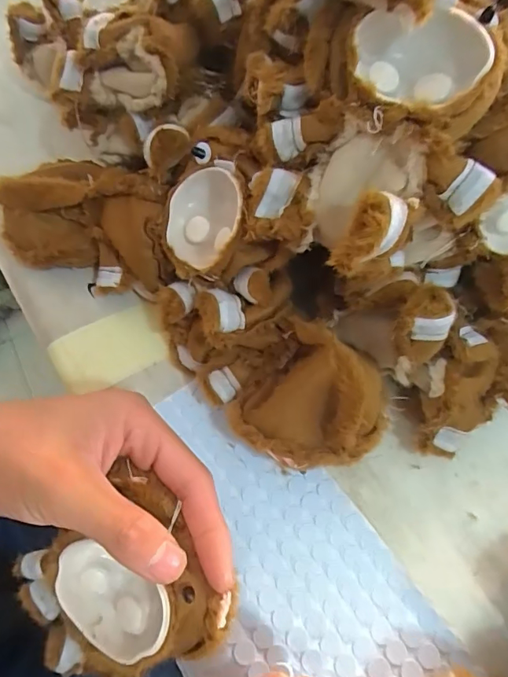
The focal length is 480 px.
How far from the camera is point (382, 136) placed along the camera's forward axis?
0.22 meters

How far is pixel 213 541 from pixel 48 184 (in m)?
0.24

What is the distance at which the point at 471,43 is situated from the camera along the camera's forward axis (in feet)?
0.72

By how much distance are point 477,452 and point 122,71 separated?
0.32 meters

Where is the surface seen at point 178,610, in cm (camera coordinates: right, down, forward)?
(-3.3, 11.7, 20.5)

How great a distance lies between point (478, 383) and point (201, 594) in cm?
18.9

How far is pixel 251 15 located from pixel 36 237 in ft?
0.62

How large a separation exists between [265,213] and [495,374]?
164mm

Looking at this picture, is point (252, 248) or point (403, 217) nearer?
point (403, 217)

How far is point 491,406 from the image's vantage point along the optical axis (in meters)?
0.30

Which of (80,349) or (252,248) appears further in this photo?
(80,349)

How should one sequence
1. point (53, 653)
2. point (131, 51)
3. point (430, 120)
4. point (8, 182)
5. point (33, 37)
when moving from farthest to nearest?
1. point (33, 37)
2. point (8, 182)
3. point (131, 51)
4. point (53, 653)
5. point (430, 120)

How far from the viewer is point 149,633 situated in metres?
0.22

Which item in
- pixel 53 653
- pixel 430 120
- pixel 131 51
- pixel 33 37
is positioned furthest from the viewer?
pixel 33 37

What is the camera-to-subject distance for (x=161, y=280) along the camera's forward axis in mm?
302

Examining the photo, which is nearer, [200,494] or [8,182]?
[200,494]

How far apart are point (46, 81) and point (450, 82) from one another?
321 millimetres

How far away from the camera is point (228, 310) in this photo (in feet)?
0.88

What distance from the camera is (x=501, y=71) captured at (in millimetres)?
223

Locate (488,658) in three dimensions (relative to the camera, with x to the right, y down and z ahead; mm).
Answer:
(121, 169, 271)

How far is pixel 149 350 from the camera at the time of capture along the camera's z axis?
316 millimetres

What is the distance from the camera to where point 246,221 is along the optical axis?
247 millimetres

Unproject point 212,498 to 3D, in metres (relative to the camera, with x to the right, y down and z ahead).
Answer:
(-0.020, 0.073, 0.220)
